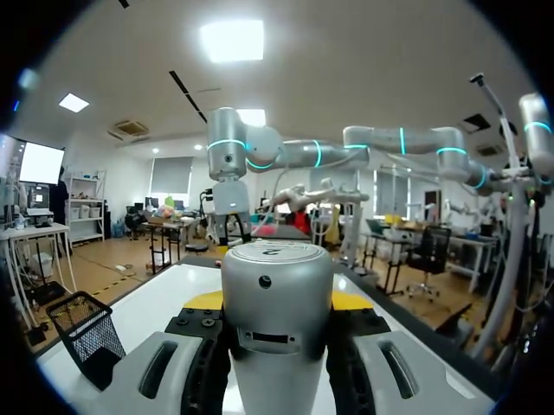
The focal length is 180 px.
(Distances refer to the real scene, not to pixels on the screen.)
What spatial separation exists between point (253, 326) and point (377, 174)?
17.923ft

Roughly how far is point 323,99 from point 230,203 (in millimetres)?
2653

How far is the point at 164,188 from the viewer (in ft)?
14.572

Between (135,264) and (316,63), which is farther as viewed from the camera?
(135,264)

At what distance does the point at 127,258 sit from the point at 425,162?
698.2 centimetres

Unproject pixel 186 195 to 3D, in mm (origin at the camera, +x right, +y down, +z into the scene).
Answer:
(-2634, -509, 4604)

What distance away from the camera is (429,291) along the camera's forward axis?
1578mm

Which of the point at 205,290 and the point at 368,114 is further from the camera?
the point at 368,114

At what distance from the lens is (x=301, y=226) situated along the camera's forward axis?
4323 millimetres

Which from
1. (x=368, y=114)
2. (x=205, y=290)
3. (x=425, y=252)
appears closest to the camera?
(x=205, y=290)

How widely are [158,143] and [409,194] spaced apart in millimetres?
6875

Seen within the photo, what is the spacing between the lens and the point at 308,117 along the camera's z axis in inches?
115.24

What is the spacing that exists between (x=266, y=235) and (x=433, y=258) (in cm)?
206.8

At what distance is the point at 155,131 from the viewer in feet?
10.385

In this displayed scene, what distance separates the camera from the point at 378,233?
2200mm

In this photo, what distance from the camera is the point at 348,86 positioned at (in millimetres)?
1877

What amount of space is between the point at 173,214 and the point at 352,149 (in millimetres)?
2088

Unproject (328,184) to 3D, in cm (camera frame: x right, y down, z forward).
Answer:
(39.8, -25.0, 150.5)

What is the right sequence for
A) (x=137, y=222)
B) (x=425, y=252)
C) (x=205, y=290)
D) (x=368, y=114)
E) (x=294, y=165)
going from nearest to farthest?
(x=205, y=290) < (x=294, y=165) < (x=425, y=252) < (x=368, y=114) < (x=137, y=222)

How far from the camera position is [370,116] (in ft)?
8.337

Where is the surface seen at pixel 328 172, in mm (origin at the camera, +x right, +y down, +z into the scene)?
(1428, -1267, 5352)

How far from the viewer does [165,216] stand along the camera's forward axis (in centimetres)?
186.9

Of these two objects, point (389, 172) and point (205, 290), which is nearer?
point (205, 290)
